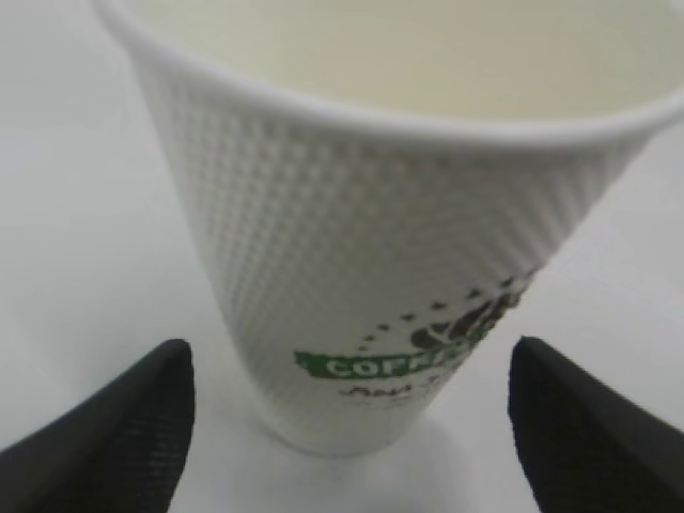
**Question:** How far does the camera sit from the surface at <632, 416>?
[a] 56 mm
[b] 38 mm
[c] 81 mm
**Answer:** [c]

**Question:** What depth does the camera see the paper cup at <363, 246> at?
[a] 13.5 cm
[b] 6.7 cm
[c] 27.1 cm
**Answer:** [b]

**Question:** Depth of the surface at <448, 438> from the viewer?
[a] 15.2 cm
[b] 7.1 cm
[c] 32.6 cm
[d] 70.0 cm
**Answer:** [a]

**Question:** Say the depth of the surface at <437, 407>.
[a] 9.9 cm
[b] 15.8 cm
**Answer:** [b]

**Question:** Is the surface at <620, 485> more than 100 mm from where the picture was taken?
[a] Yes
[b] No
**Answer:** [b]

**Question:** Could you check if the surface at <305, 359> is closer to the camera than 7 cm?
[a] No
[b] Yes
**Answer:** [a]

